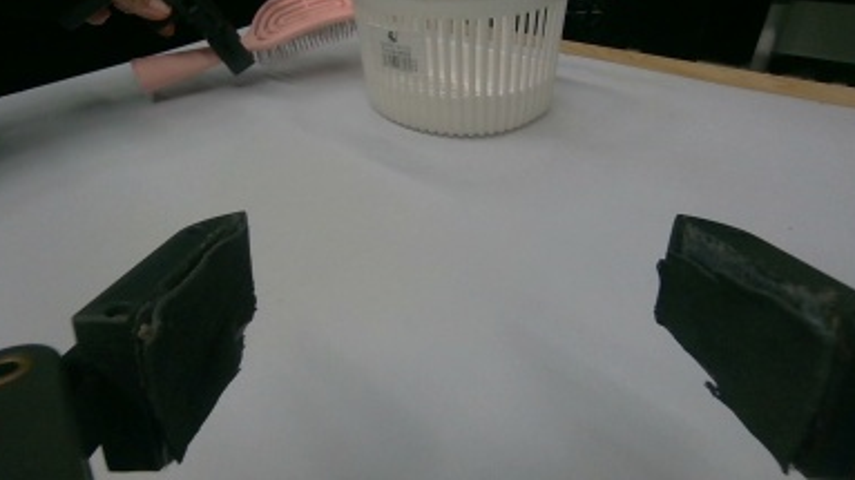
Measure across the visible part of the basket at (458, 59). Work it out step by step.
Real size ≈ 13.8 cm
Opposite edges: (360, 40), (561, 40)
Size in the image = 561 - 360 = 201 px
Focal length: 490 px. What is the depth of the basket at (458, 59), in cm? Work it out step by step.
Distance = focal length · real size / size in the image = 490 · 13.8 / 201 = 33.6 cm
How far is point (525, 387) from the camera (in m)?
0.183
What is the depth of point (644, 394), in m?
0.176
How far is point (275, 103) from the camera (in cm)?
42.0
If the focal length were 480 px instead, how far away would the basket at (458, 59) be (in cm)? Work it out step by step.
Distance = focal length · real size / size in the image = 480 · 13.8 / 201 = 33.0 cm
